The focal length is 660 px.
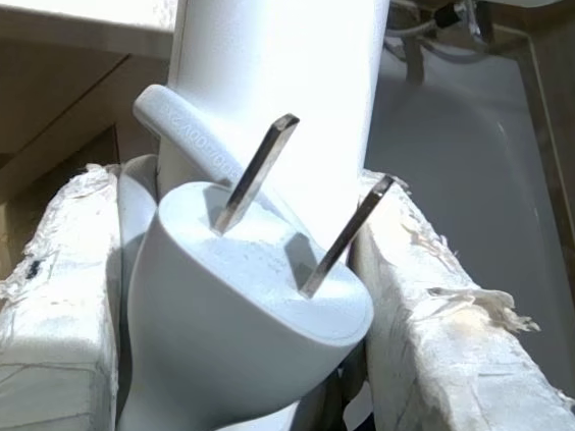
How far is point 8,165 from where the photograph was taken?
0.706m

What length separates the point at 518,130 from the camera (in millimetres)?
1157

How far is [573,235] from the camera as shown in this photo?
1.207 metres

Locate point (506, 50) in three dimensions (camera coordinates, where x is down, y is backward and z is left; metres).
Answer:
(-0.283, -1.203, -0.366)

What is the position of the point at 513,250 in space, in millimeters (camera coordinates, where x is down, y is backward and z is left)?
(57, -1135, -358)

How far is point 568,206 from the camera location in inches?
48.18

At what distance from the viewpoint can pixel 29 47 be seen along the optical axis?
410 mm

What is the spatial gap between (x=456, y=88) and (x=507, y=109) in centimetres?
13.0

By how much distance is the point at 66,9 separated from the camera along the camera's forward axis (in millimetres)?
373

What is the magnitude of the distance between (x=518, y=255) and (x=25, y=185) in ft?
2.560

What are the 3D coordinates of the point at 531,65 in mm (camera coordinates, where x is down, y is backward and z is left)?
(-265, -1249, -423)

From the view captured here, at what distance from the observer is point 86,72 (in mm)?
485

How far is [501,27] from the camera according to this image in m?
1.224

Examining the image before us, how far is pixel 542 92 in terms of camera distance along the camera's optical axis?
4.114ft
